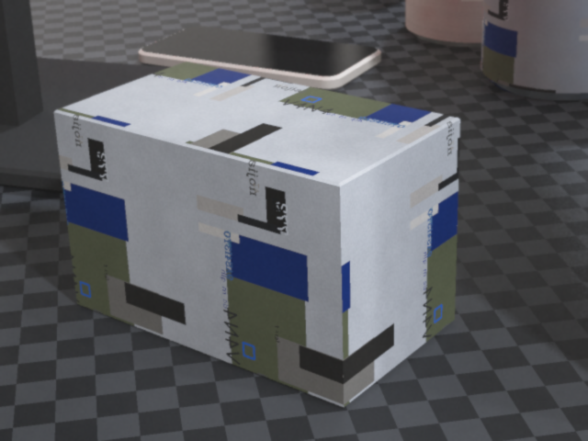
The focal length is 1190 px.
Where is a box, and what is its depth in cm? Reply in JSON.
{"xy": [265, 221], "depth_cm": 38.0}
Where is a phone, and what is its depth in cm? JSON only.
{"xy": [265, 55], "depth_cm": 72.6}
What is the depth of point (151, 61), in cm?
74.0
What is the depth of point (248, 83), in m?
0.447
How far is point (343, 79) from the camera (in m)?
0.689
